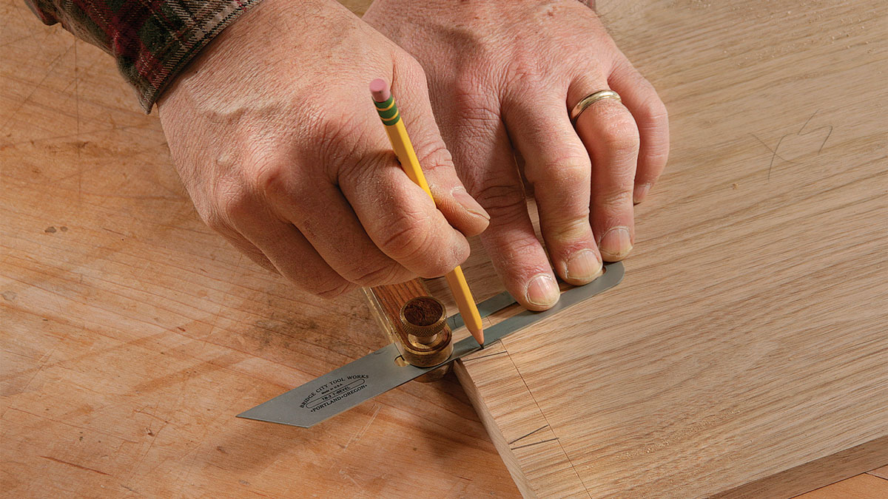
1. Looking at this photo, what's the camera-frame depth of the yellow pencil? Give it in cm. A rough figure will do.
Roughly 33 cm from the viewpoint.
